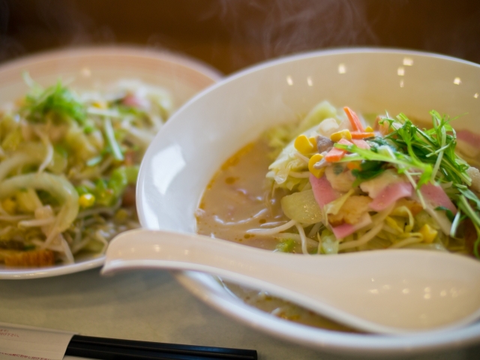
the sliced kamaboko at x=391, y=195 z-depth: 11.3 inches.
